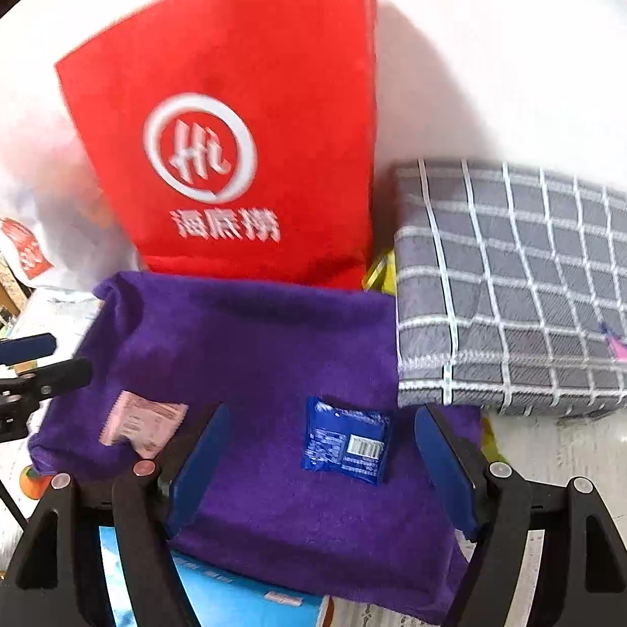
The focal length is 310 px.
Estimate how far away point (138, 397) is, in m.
0.23
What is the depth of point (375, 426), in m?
0.20
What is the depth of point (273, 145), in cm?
16.6
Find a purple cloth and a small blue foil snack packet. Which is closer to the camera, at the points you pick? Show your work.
Purple cloth: pixel (255, 347), depth: about 25.8 cm
Small blue foil snack packet: pixel (348, 443), depth: about 19.4 cm
Compare the depths: 19.4 < 25.8
Answer: small blue foil snack packet
